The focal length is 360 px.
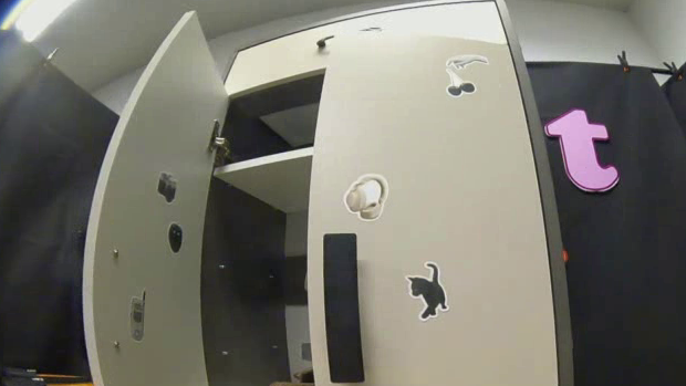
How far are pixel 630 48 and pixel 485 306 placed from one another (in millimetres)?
2414

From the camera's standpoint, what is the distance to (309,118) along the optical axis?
29.60 inches

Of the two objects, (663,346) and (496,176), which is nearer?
(496,176)

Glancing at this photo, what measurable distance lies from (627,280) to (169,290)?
93.6 cm

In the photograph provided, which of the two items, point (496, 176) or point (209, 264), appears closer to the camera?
point (496, 176)

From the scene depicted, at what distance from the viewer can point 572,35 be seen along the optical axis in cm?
171.0

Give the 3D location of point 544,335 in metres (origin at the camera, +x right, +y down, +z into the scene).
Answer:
(0.199, 0.164, 0.285)

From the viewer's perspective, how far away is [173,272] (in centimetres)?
46.5

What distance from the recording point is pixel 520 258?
0.330 meters

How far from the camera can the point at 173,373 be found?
1.301ft

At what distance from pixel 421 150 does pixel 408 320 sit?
8.89 inches

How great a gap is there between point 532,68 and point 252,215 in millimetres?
1004

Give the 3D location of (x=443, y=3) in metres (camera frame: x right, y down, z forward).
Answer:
(0.159, -0.432, 0.586)

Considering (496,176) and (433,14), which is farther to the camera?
(433,14)

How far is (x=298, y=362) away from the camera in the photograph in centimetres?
68.8

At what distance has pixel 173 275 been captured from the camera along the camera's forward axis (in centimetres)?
46.4

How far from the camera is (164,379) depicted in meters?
0.377
